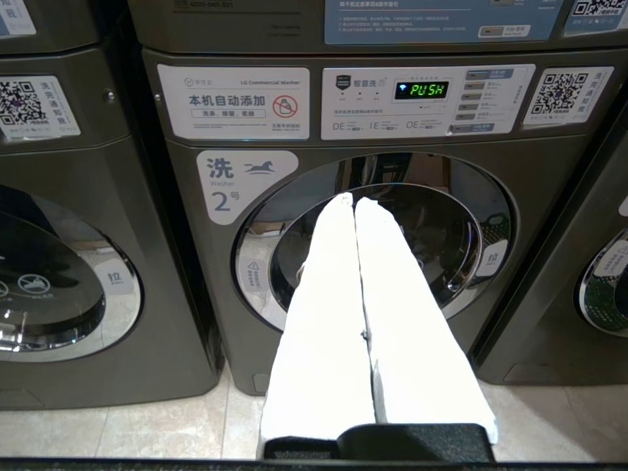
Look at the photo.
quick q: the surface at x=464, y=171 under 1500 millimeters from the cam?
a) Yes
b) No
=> a
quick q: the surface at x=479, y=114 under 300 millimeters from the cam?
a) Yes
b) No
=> b
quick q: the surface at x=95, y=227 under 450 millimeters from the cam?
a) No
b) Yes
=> a
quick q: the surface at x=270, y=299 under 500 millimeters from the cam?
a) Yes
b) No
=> b
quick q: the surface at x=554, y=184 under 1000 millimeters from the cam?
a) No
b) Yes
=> b
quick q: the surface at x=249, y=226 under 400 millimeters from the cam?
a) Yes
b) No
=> b
